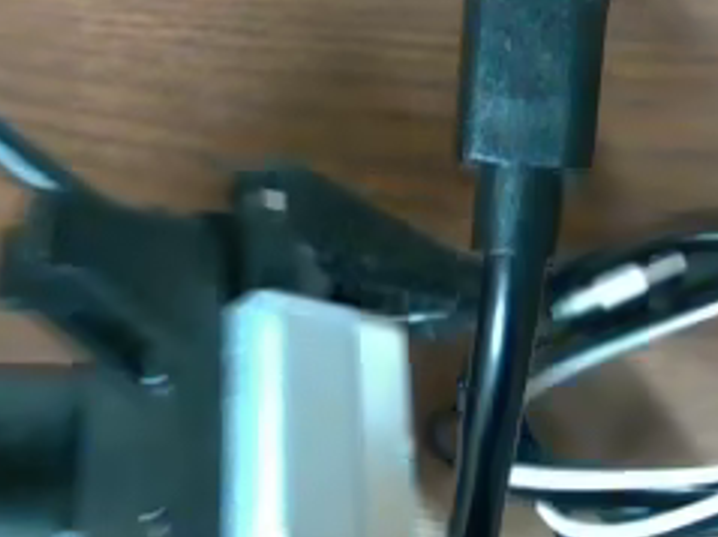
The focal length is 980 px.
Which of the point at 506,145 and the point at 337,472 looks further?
the point at 337,472

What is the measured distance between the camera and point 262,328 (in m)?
0.152

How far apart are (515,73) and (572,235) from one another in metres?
0.215

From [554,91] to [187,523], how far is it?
0.284ft

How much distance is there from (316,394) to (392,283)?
67mm

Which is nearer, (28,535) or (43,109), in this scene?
(28,535)

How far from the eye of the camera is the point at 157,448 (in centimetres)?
15.3

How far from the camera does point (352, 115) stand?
13.66 inches

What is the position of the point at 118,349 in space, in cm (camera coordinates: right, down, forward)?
(-3.8, 1.3, 16.1)

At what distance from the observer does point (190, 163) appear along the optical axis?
1.207 feet

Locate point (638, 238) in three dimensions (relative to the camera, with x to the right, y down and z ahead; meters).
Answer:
(0.088, -0.009, 0.300)

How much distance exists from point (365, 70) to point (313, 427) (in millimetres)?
220

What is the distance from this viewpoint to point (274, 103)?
359mm

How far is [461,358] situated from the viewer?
31.0cm

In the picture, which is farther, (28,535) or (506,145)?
(28,535)

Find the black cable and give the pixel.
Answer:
(503,358)

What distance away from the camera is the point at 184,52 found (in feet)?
1.240

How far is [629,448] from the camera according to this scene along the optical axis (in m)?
0.291
